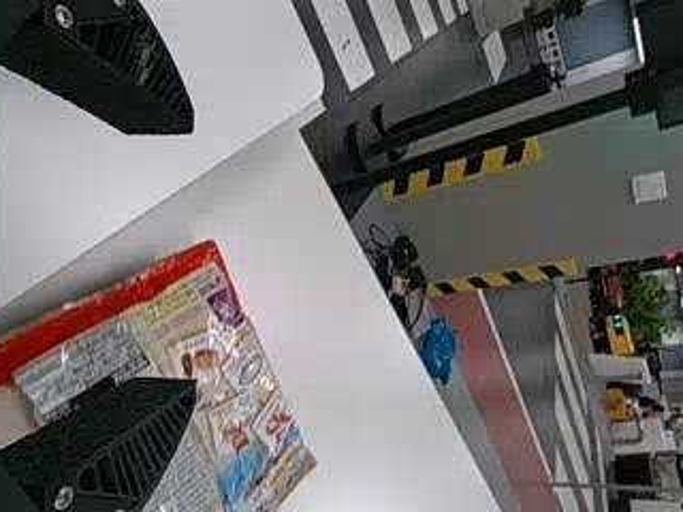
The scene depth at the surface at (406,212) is 2.37 m.
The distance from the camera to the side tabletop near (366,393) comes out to 0.54 m.
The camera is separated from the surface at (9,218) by 0.24 m.
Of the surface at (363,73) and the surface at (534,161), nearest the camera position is the surface at (534,161).
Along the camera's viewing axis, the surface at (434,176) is 2.21 m out.
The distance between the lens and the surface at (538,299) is 5.50 m.
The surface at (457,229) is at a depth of 2.30 m.
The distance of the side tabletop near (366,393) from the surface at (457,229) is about 1.87 m.
